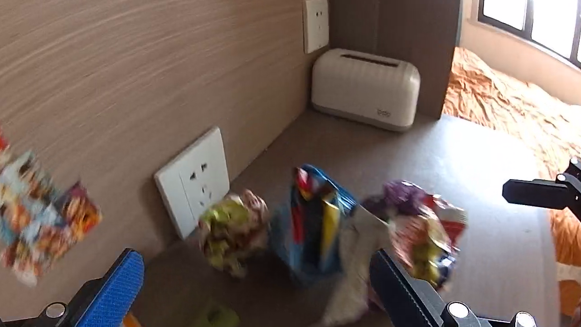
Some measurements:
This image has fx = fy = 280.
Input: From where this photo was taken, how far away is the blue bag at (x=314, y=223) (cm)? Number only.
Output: 18.4
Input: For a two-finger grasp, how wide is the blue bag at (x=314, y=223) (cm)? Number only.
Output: 5.1
